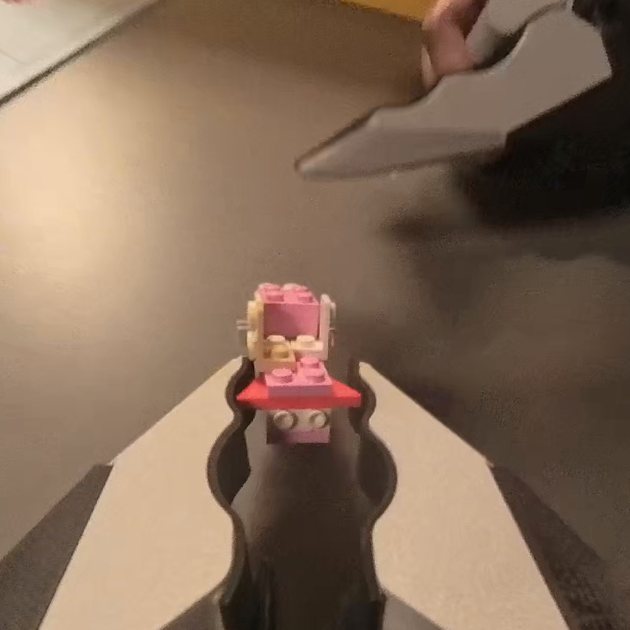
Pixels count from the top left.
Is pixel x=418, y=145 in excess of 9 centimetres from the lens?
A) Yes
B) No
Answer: A
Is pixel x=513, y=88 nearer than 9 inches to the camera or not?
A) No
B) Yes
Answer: B
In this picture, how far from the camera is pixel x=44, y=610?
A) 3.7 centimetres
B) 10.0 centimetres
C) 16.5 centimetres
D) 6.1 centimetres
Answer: D
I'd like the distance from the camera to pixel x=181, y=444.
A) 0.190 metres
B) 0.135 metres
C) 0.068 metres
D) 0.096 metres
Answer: D
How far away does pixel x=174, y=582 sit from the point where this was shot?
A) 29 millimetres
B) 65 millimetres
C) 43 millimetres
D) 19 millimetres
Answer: B
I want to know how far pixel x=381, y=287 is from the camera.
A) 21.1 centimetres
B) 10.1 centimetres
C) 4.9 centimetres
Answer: A
